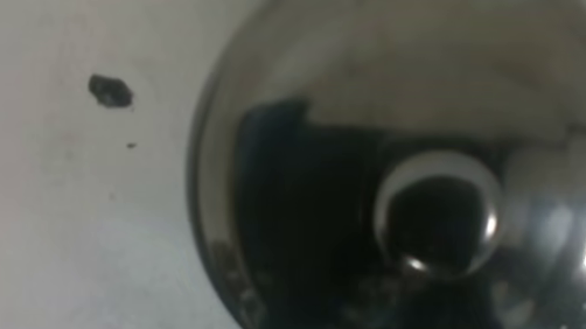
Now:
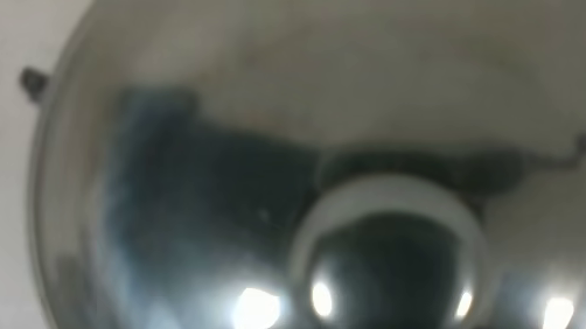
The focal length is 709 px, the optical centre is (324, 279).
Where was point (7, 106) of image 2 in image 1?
[82, 110]
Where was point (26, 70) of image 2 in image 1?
[93, 77]
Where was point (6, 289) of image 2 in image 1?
[100, 269]
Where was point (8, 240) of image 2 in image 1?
[97, 226]
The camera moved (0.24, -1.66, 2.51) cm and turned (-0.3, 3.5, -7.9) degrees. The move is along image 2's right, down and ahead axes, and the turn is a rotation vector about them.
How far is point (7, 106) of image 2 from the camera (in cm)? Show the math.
In image 1: (82, 110)
Lens distortion: small
Corrected for the turn = (82, 110) rotated by (0.3, -3.5, 7.9) degrees = (59, 67)
Parallax in x = 59 - 7 = 52 px
Pixels from centre = 59 - 324 = -265 px
Depth = (focal length * move right - pixels from centre * move ahead) / parallax = (709 * 0.24 - (-265) * 2.51) / 52 = (170.16 - (-665.15)) / 52 = 835.31 / 52 = 16.1 cm
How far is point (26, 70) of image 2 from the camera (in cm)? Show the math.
In image 1: (93, 77)
Lens distortion: small
Corrected for the turn = (93, 77) rotated by (0.3, -3.5, 7.9) degrees = (75, 35)
Parallax in x = 75 - 26 = 49 px
Pixels from centre = 75 - 324 = -249 px
Depth = (focal length * move right - pixels from centre * move ahead) / parallax = (709 * 0.24 - (-249) * 2.51) / 49 = (170.16 - (-624.99)) / 49 = 795.15 / 49 = 16.2 cm
